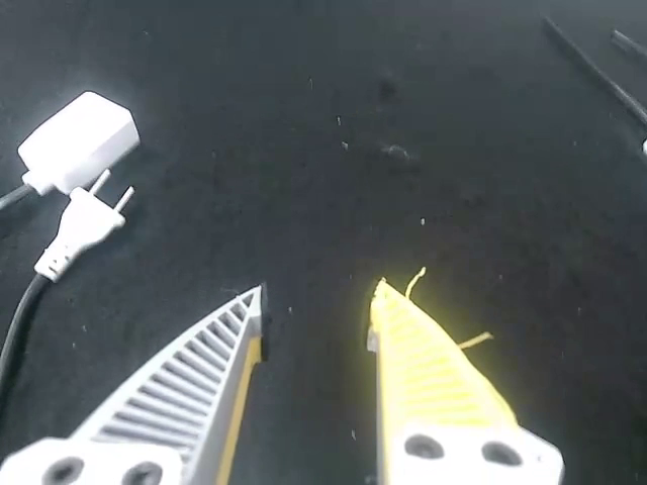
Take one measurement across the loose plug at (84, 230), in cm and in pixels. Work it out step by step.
Real size ≈ 2.0 cm
Edge pixels: (66, 208), (95, 243)
Apparent size = sqrt((95 - 66)^2 + (243 - 208)^2) = 45 px
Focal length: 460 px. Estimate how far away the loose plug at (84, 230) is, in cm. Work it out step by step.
Distance from the camera = focal length * real size / apparent size = 460 * 2.0 / 45 = 20.4 cm
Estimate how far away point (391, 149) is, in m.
0.264
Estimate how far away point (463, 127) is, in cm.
28.2
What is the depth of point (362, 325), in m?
0.196
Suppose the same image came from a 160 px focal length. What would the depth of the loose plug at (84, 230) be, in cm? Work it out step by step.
Distance from the camera = focal length * real size / apparent size = 160 * 2.0 / 45 = 7.1 cm
